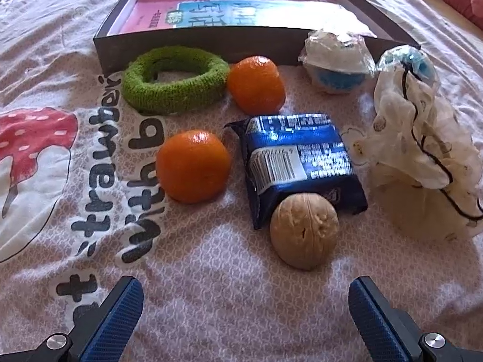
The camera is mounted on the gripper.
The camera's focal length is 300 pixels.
Edge to edge, how wide is the walnut? Answer in a sentence.
In reality, the walnut is 0.03 m wide.

Find the depth of the blue snack packet. Answer in a sentence.
The blue snack packet has a depth from the camera of 0.15 m.

I'd like to know which is nearer the camera: the shallow dark box or the walnut. Answer in a sentence.
The shallow dark box and the walnut differ in depth, and the closer of them is the walnut.

